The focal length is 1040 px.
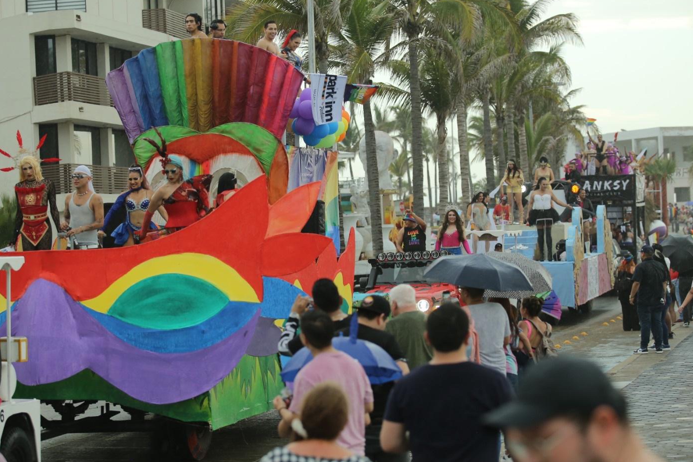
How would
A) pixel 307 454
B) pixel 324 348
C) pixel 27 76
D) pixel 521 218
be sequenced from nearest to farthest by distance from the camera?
pixel 307 454 < pixel 324 348 < pixel 521 218 < pixel 27 76

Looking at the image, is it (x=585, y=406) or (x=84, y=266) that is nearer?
(x=585, y=406)

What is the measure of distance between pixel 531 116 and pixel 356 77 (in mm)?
28023

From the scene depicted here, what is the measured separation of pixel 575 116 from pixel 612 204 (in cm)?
3474

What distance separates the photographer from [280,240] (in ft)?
33.7

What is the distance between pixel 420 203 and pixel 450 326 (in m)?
29.6

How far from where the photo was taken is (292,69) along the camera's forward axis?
12.3 metres

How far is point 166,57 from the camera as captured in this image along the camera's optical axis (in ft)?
39.4

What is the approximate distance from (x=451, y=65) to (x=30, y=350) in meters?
26.5

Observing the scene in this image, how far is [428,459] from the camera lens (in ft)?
15.9

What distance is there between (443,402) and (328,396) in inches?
37.1

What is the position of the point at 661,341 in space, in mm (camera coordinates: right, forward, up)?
(5049, 16762, -1767)

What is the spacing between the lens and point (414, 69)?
108ft

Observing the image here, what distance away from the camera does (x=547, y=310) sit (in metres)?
13.3

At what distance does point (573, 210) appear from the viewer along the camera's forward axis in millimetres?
23459

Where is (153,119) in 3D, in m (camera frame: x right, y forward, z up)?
(-2.28, 12.26, 1.31)

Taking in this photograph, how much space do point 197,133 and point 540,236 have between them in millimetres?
12088

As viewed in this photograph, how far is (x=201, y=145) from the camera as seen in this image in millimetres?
11856

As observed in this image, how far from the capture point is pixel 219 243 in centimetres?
947

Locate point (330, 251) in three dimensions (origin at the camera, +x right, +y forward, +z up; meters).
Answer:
(-0.19, 12.06, -0.24)

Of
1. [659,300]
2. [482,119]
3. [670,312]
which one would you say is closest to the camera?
[659,300]

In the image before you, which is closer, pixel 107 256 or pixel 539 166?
pixel 107 256

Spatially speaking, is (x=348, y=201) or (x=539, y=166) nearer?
(x=539, y=166)
